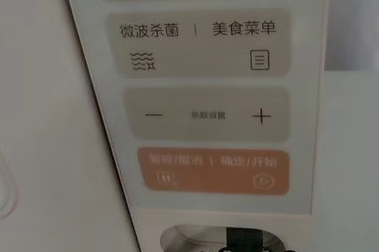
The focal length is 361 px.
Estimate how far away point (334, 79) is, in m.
0.367
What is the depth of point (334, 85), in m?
0.357
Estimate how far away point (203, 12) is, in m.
0.107
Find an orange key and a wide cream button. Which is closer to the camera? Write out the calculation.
Orange key: at (212, 171), depth ≈ 13.9 cm
Wide cream button: at (182, 242), depth ≈ 16.6 cm
Depths: 13.9 < 16.6
Closer to the camera: orange key
